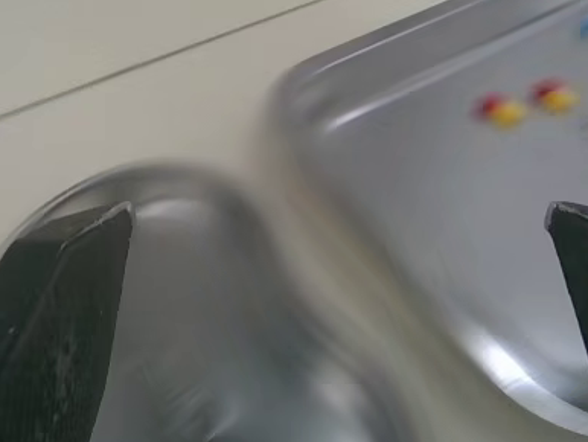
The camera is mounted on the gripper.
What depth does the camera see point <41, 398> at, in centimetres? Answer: Roughly 6.7 cm.
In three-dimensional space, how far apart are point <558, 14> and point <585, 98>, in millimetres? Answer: approx 71 mm
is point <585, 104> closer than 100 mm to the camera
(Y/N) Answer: N
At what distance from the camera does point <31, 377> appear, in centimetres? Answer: 6.5 cm or so.
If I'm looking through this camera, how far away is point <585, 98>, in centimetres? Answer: I'd say 29.7 cm.
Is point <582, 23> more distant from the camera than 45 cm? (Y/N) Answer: N
